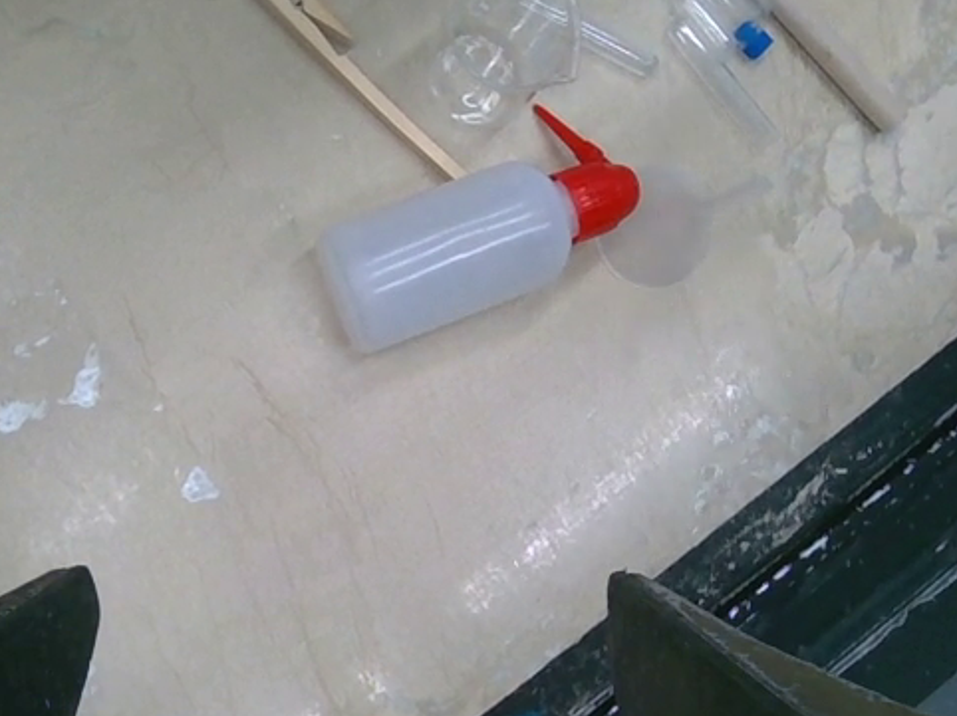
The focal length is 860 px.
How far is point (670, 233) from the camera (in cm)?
43.9
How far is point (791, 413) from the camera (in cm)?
45.5
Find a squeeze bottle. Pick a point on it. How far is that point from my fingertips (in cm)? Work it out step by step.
Where the fingertips would meet: pixel (348, 586), depth ≈ 14.8 cm
Squeeze bottle: pixel (439, 256), depth ≈ 36.8 cm
Forward = object depth - fingertip depth = 36.8 - 14.8 = 22.0 cm
Right of the fingertips ≈ 2.8 cm
Down from the fingertips ≈ -10.5 cm
Distance = √(forward² + right² + down²) = √(22.0² + 2.8² + (-10.5)²) = 24.5 cm
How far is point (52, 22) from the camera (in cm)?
38.7
